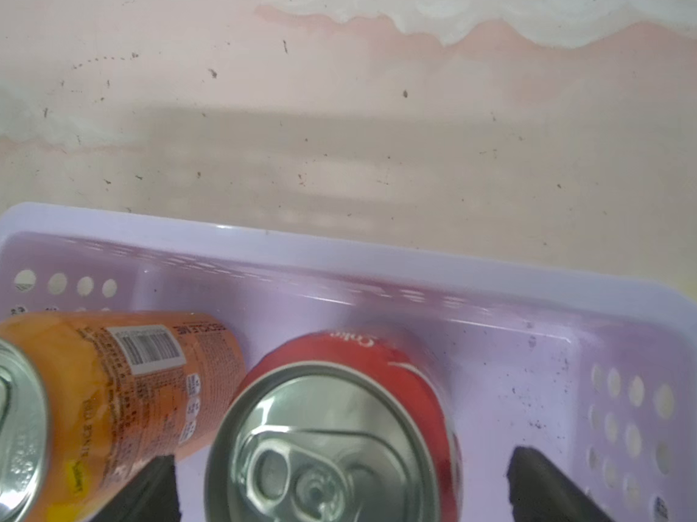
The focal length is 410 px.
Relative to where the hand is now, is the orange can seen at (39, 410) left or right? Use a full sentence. With respect to the fingers, the orange can seen at (39, 410) is located on the left.
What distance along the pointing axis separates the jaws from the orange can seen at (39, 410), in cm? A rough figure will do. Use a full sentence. Along where the gripper points, the separation between its tips and the orange can seen at (39, 410) is 2 cm.
